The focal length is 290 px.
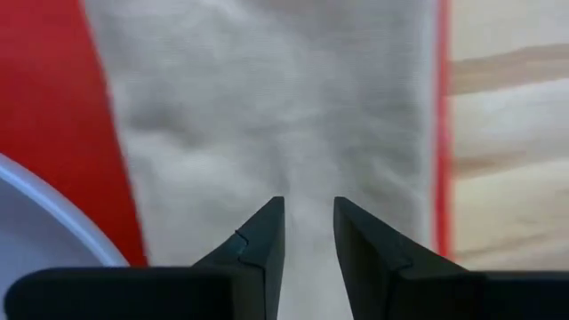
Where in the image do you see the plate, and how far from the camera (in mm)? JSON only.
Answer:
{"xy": [44, 223], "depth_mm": 108}

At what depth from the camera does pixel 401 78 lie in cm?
13.4

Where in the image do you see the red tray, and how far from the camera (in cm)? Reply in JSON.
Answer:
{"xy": [99, 133], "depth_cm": 11.6}

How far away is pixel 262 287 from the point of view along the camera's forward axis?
0.202 ft

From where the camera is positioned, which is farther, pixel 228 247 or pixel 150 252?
pixel 150 252

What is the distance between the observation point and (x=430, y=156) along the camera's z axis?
0.145 meters

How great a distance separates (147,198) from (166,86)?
47 millimetres

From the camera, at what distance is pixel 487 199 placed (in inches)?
6.16

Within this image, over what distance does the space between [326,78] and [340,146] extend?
0.031 meters

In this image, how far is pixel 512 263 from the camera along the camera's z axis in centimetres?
16.6

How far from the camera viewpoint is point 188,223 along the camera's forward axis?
0.397 ft

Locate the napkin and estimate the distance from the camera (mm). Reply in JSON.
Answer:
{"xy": [268, 107], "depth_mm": 123}

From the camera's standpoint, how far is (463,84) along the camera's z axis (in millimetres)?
142

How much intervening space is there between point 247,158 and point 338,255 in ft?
0.180

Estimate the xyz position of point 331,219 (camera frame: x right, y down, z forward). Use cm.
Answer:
(2.1, 2.7, 13.7)

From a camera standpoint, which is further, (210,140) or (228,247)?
(210,140)

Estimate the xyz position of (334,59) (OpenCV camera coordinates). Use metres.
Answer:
(0.021, -0.045, 0.125)

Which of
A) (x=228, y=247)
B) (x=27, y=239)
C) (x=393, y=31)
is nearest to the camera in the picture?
(x=228, y=247)

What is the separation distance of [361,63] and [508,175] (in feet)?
0.348

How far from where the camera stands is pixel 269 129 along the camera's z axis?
0.408 feet
